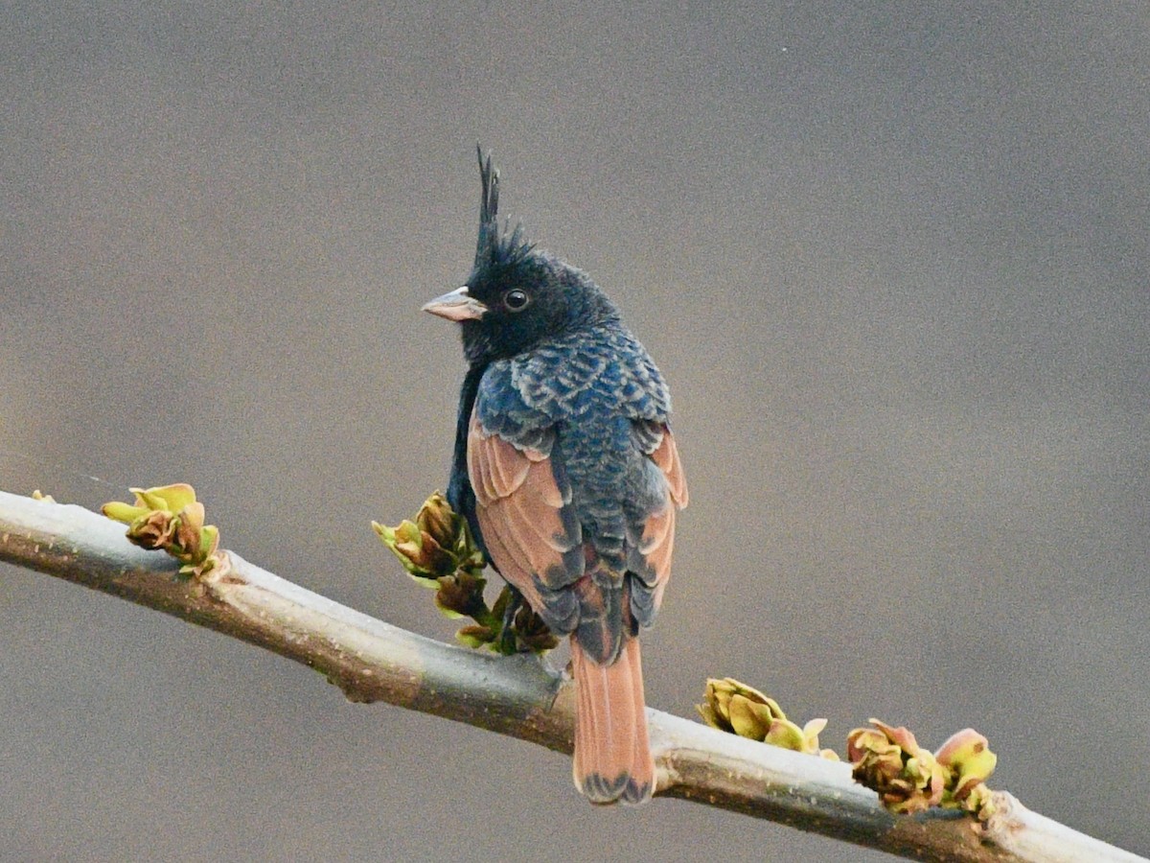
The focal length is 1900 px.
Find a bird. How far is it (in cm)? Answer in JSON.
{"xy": [565, 477], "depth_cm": 49.6}
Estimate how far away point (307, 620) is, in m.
0.444
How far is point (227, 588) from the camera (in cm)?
44.1
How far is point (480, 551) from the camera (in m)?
0.486
